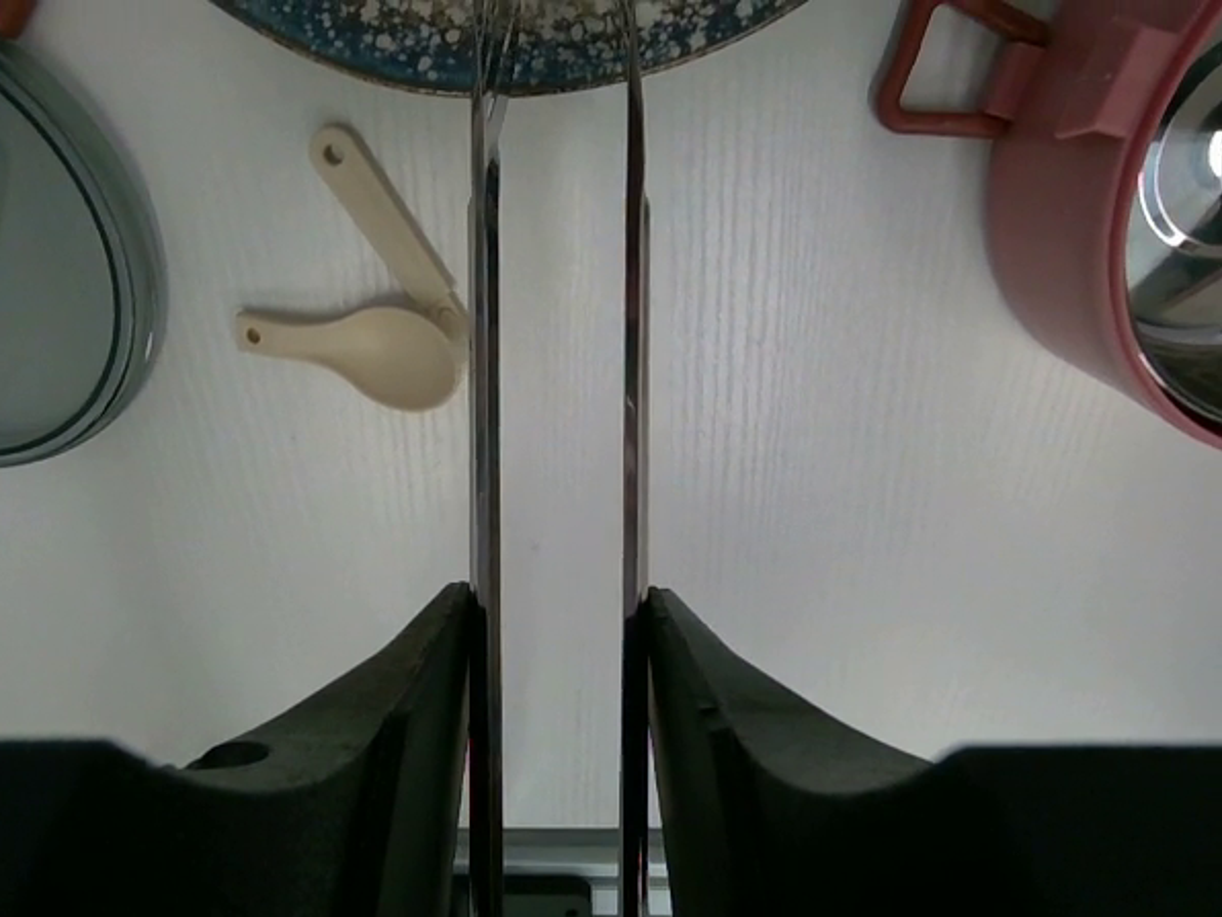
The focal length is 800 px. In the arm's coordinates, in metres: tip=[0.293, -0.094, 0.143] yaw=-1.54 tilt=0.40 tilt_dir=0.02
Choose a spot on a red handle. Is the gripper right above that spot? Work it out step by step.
Red handle: pixel (911, 40)
Where the gripper would land: (568, 378)
Offset right in the picture ~ 0.093 m
Offset up in the picture ~ 0.100 m
Picture right, in the arm's axes = (cos(yaw), sin(yaw)) = (cos(-1.54), sin(-1.54)) = (0.031, -1.000)
Picture up, in the arm's axes = (-sin(yaw), cos(yaw)) = (1.000, 0.031)
Move = offset right * picture right + offset up * picture up = 0.093 * (0.031, -1.000) + 0.100 * (1.000, 0.031) = (0.103, -0.090) m
New position = tip + move = (0.293, -0.094) + (0.103, -0.090) = (0.396, -0.184) m
Length of the move = sqrt(0.103**2 + (-0.090)**2) = 0.137 m
Lined up (within 0.02 m)? 0.137 >= 0.02, so no
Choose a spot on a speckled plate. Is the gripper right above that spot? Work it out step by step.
Speckled plate: pixel (396, 42)
Where the gripper would land: (568, 378)
Offset right in the picture ~ -0.045 m
Offset up in the picture ~ 0.097 m
Picture right, in the arm's axes = (cos(yaw), sin(yaw)) = (cos(-1.54), sin(-1.54)) = (0.031, -1.000)
Picture up, in the arm's axes = (-sin(yaw), cos(yaw)) = (1.000, 0.031)
Move = offset right * picture right + offset up * picture up = -0.045 * (0.031, -1.000) + 0.097 * (1.000, 0.031) = (0.096, 0.048) m
New position = tip + move = (0.293, -0.094) + (0.096, 0.048) = (0.389, -0.046) m
Length of the move = sqrt(0.096**2 + 0.048**2) = 0.107 m
Lined up (within 0.02 m)? 0.107 >= 0.02, so no
